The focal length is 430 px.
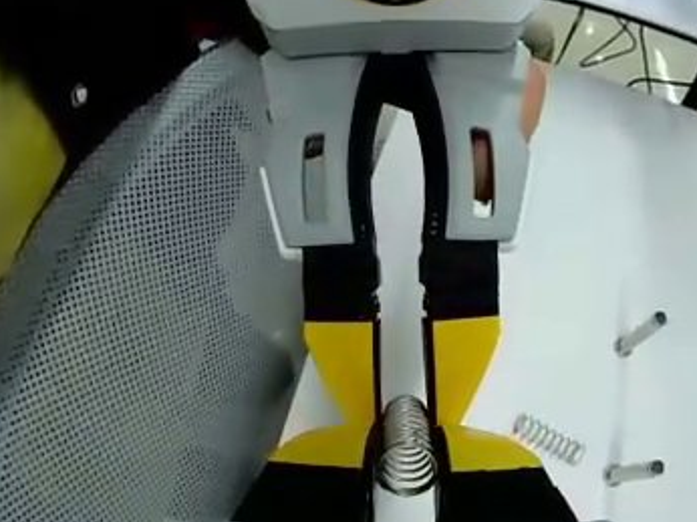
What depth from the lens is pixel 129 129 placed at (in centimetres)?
20.3

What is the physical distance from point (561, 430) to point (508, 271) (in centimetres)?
13.1

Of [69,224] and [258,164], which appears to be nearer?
[69,224]

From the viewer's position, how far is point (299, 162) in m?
0.125

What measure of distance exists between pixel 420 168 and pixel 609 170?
198 mm

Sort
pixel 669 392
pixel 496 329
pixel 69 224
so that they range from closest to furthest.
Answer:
pixel 496 329 → pixel 69 224 → pixel 669 392

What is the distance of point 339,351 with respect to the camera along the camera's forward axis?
0.409 ft

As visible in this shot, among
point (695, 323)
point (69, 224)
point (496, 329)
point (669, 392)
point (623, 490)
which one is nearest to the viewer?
point (496, 329)

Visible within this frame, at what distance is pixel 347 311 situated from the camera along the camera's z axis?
124 mm

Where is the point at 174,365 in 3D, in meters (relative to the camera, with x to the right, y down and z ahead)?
(-0.110, 0.065, 0.246)

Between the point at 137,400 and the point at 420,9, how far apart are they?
24.0cm

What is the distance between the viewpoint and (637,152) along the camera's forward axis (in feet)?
1.248

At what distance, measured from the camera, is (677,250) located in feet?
1.034

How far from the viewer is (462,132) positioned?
4.70 inches

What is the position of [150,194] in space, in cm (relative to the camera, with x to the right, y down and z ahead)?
(-11.3, -3.6, 22.2)

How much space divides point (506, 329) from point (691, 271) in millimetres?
204

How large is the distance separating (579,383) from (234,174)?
0.280m

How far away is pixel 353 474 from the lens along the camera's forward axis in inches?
3.28

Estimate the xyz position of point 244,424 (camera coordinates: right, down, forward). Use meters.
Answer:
(-0.079, 0.120, 0.294)

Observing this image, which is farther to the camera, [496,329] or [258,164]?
[258,164]

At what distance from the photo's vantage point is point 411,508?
23.8 centimetres

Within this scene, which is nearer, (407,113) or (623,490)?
(623,490)
